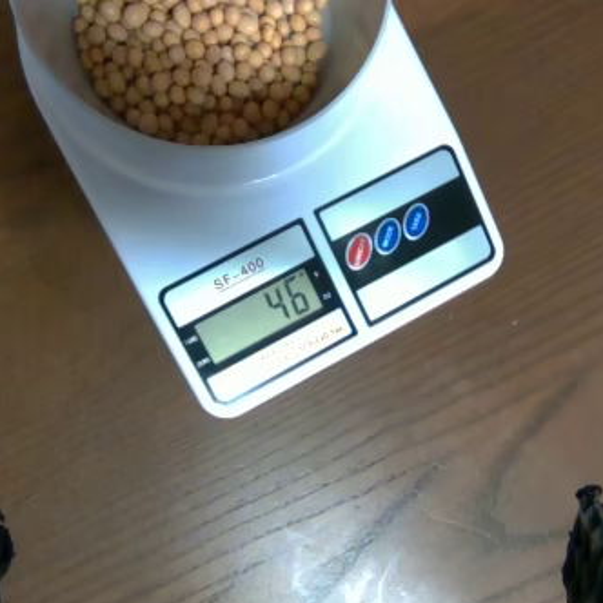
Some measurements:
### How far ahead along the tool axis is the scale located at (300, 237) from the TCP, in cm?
16.8 centimeters

